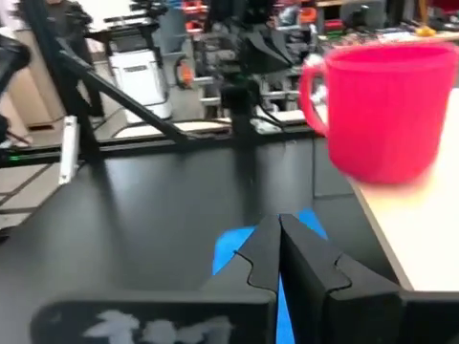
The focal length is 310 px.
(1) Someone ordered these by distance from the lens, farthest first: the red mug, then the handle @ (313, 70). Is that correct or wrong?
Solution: wrong
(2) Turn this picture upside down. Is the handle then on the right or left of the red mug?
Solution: right
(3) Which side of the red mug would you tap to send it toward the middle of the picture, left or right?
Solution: right
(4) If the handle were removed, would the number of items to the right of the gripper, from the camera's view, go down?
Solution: yes
